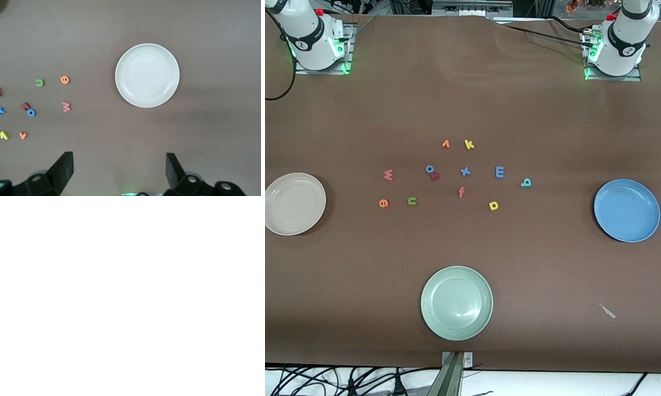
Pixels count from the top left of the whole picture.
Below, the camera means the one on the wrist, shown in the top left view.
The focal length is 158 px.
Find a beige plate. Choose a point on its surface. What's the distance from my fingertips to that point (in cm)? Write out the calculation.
Where the fingertips would meet: pixel (121, 156), depth ~ 16.4 cm
Beige plate: pixel (147, 75), depth ~ 50.6 cm
Forward = object depth - fingertip depth = 50.6 - 16.4 = 34.2 cm
Right of the fingertips ~ 6.2 cm
Down from the fingertips ~ -13.3 cm
Straight-line distance = sqrt(forward**2 + right**2 + down**2) = sqrt(34.2**2 + 6.2**2 + (-13.3)**2) = 37.2 cm
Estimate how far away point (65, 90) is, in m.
0.53
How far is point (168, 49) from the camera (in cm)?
48.7
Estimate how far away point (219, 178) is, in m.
0.61
